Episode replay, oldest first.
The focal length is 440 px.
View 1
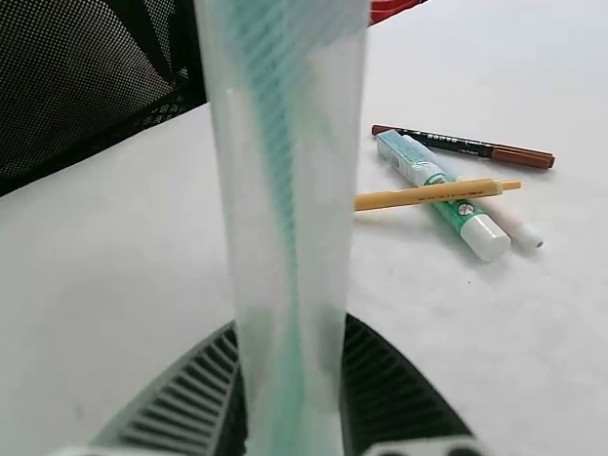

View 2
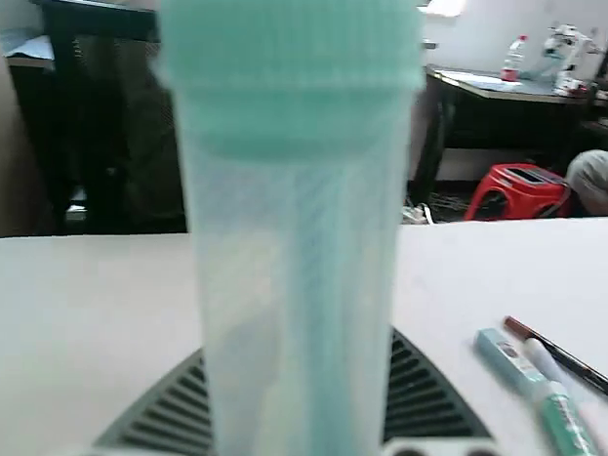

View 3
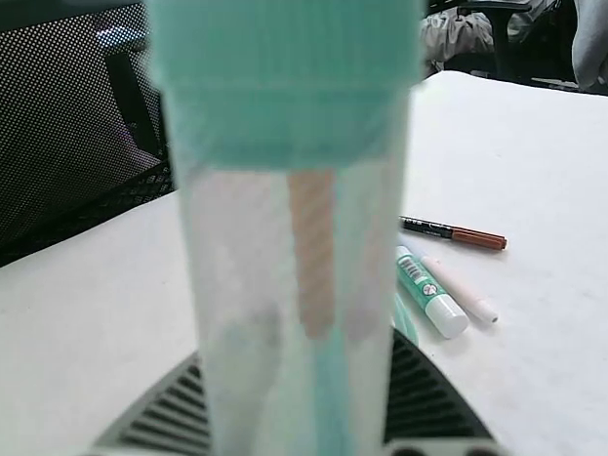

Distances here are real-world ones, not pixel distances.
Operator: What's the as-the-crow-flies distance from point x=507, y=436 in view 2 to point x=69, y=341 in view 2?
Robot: 29.2cm
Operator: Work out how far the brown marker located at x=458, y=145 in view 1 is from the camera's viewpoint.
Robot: 34.5cm
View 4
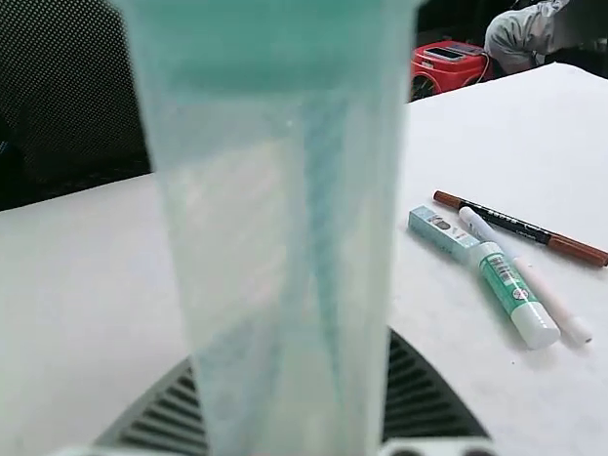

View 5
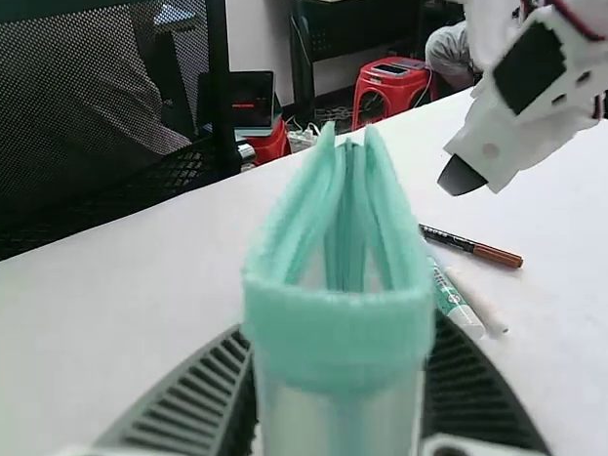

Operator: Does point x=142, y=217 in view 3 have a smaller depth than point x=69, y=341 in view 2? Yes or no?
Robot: no
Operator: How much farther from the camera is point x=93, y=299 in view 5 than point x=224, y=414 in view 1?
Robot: 27.9cm
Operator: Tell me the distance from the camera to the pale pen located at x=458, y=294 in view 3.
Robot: 30.2cm
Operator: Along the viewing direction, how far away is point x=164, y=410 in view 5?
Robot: 8.5cm
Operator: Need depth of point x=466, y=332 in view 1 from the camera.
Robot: 22.4cm
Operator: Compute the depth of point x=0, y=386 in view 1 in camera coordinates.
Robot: 23.4cm
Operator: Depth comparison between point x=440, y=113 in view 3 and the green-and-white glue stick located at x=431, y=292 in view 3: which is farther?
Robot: point x=440, y=113 in view 3
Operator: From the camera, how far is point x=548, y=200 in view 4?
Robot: 39.5cm
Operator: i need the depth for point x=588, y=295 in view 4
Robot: 30.3cm
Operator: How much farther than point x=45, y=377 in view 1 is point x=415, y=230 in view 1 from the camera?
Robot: 5.0cm
